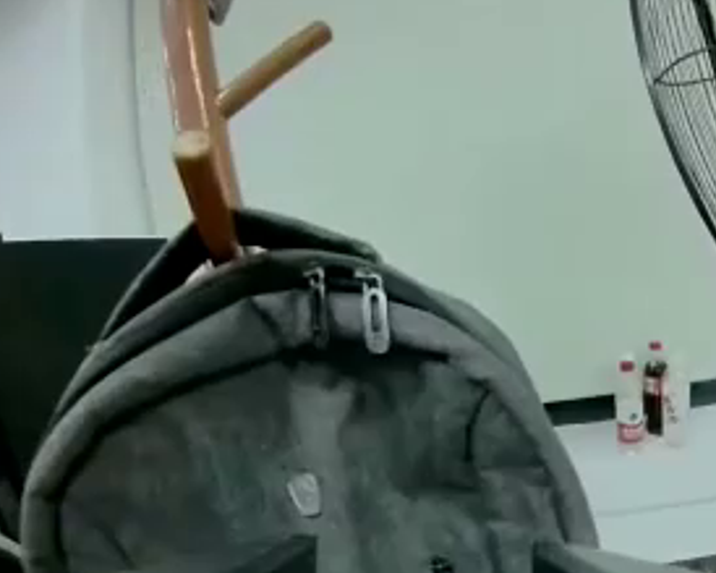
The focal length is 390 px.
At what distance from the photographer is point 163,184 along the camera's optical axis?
1359 millimetres

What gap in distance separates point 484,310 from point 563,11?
31.20 inches

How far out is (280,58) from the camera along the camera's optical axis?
0.25 m

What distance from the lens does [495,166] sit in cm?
93.1

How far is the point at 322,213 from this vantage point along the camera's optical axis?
3.691 ft

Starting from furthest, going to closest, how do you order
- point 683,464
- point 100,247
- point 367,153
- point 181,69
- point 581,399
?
point 367,153 > point 581,399 > point 683,464 > point 100,247 > point 181,69

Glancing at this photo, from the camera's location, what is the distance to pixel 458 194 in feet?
3.19

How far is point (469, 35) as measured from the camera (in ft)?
3.04

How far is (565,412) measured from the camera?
3.026 ft

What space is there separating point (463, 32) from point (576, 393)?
3.214 feet

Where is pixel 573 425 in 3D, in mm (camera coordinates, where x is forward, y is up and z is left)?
(915, -365, -578)

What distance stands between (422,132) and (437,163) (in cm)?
9.3

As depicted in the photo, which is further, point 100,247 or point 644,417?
point 644,417

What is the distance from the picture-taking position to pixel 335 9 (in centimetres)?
105.8

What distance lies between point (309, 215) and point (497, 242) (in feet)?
1.73

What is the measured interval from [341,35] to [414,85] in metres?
0.28

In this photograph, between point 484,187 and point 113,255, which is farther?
point 484,187

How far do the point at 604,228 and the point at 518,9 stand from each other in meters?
0.60

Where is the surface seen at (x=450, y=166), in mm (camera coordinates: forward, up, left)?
(973, 307, -226)

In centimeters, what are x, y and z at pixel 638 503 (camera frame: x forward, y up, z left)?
(65.5, -47.3, -62.1)

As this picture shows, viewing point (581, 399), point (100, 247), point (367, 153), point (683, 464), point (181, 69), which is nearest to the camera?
point (181, 69)

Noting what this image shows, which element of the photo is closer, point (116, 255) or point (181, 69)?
point (181, 69)

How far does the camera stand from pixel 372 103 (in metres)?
1.04
